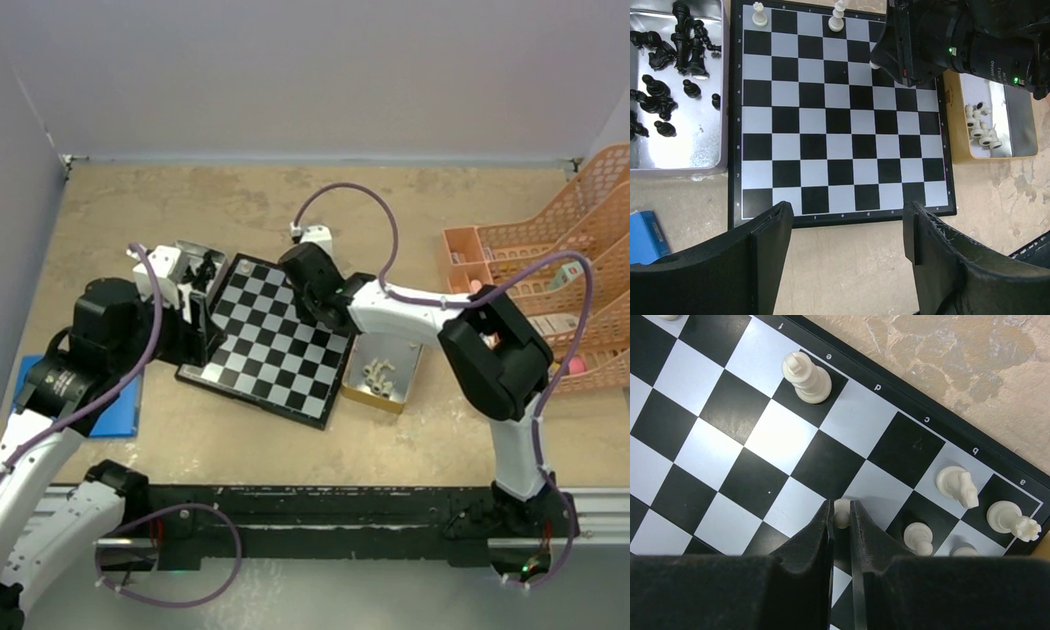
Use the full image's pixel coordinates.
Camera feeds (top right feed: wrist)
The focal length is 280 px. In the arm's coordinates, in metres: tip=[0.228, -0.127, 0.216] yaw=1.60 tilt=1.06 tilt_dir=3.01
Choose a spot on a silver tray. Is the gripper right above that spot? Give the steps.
Silver tray: at (682, 147)
Spot straight below the gripper: (814, 213)
Error right in the picture: about -0.148 m
Error up in the picture: about 0.070 m
Picture right, in the arm's axes = (cos(yaw), sin(yaw)) = (cos(1.60), sin(1.60)) = (-0.029, 1.000)
Picture up, in the arm's axes = (-sin(yaw), cos(yaw)) = (-1.000, -0.029)
Move = error right * picture right + error up * picture up = -0.148 * (-0.029, 1.000) + 0.070 * (-1.000, -0.029) = (-0.066, -0.150) m
Target = tip + move = (0.228, -0.127) + (-0.066, -0.150) = (0.162, -0.277) m
Length of the move = sqrt((-0.066)^2 + (-0.150)^2) = 0.164 m
Lined up (within 0.02 m)? 0.164 >= 0.02, so no
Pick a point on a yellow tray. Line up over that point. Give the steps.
Yellow tray: at (957, 141)
Spot straight below the gripper: (814, 213)
Error right in the picture: about 0.185 m
Error up in the picture: about 0.097 m
Picture right, in the arm's axes = (cos(yaw), sin(yaw)) = (cos(1.60), sin(1.60)) = (-0.029, 1.000)
Picture up, in the arm's axes = (-sin(yaw), cos(yaw)) = (-1.000, -0.029)
Move = error right * picture right + error up * picture up = 0.185 * (-0.029, 1.000) + 0.097 * (-1.000, -0.029) = (-0.102, 0.182) m
Target = tip + move = (0.228, -0.127) + (-0.102, 0.182) = (0.126, 0.055) m
Length of the move = sqrt((-0.102)^2 + 0.182^2) = 0.209 m
Lined up before the move (within 0.02 m)? 0.209 >= 0.02, so no
